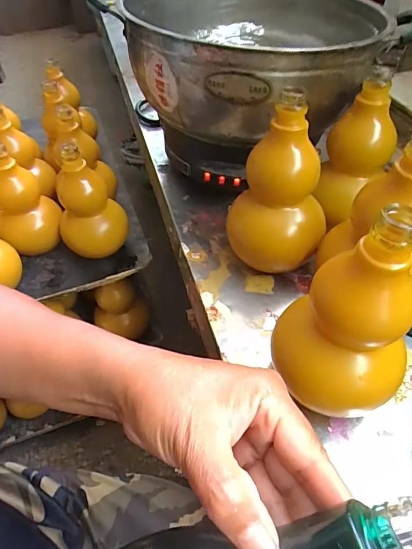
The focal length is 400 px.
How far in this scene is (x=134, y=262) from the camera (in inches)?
25.38

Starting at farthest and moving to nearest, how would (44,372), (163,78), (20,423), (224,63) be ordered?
(20,423), (163,78), (224,63), (44,372)

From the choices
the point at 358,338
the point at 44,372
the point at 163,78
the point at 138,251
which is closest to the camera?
the point at 44,372

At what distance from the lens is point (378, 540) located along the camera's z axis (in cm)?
14.7

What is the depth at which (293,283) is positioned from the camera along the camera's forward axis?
424 mm

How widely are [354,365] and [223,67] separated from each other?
296mm

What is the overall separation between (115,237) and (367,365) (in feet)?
1.449

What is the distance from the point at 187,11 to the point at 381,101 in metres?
0.379

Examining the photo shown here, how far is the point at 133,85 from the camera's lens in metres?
0.759

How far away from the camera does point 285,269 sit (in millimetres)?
418

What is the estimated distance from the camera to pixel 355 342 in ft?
0.898

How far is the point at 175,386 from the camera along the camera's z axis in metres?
0.198

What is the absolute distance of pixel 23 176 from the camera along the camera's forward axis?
0.588 m

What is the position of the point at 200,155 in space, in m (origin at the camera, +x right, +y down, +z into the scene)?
(-0.008, -0.150, 0.510)

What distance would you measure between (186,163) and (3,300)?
1.076 feet

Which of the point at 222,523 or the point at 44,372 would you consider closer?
the point at 222,523

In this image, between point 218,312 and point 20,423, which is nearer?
point 218,312

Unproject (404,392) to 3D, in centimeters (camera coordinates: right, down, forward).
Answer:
(17.5, 10.4, 34.9)

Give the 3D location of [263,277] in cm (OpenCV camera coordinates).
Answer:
(6.2, 0.4, 43.0)

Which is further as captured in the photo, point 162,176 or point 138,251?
point 138,251

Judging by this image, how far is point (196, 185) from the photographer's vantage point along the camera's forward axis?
53.0 centimetres

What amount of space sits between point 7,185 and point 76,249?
130mm

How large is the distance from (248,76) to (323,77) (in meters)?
0.078
